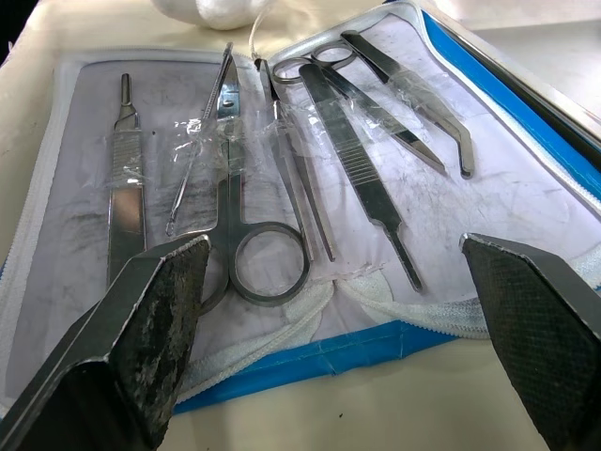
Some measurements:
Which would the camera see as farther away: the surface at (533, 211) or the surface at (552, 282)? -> the surface at (533, 211)
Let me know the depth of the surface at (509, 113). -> 131 mm
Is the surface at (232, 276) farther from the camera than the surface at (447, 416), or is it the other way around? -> the surface at (232, 276)
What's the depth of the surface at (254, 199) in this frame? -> 117 mm
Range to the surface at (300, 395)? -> 83 mm
